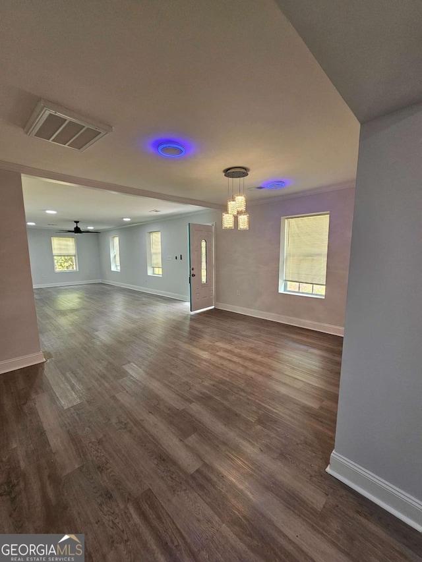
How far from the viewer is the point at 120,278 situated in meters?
9.16

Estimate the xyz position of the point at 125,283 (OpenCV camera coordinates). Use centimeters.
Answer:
(-345, 11, 890)

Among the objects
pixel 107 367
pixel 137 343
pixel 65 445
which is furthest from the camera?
pixel 137 343

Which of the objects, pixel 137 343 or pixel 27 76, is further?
pixel 137 343

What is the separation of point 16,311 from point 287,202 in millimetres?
4639

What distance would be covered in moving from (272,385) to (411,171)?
86.4 inches

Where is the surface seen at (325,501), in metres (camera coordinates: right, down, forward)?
(0.67, 1.30, 1.30)

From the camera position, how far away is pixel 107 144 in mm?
2125

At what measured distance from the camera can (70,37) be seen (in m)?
1.07

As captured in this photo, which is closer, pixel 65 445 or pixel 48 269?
pixel 65 445

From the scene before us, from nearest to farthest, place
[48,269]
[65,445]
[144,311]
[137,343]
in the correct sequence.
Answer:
[65,445] → [137,343] → [144,311] → [48,269]

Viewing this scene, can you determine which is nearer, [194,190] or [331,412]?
[331,412]

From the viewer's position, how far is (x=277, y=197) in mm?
4332

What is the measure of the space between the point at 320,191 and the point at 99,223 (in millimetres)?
6883

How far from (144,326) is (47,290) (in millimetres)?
6217

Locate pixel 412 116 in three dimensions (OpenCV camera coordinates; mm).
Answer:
(978, -797, 1069)

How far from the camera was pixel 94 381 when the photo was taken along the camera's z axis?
255 cm

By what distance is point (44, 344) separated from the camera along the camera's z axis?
11.9ft

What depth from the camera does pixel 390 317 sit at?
1.20m

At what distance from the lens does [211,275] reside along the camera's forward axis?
5.72 metres

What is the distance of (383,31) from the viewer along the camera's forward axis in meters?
0.75

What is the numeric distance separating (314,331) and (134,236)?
667cm

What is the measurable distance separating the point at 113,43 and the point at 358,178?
147cm
